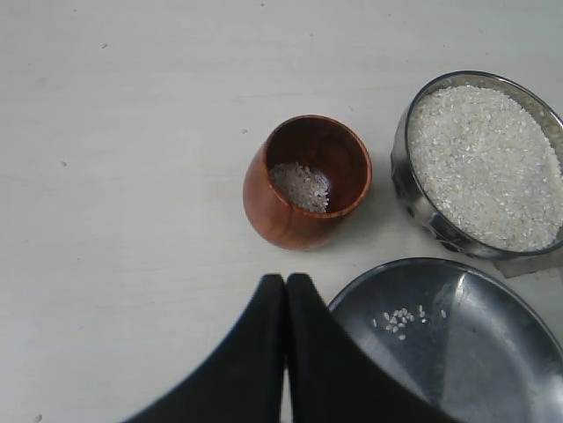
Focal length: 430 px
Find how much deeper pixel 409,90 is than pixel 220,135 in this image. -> 5.9 cm
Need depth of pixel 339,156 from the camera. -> 28.1 cm
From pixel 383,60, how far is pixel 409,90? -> 3.7 cm
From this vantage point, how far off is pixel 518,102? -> 32.9 cm
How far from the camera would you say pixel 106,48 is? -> 33.8 cm
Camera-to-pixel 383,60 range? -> 39.7 cm
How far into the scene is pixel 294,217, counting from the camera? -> 23.8 cm
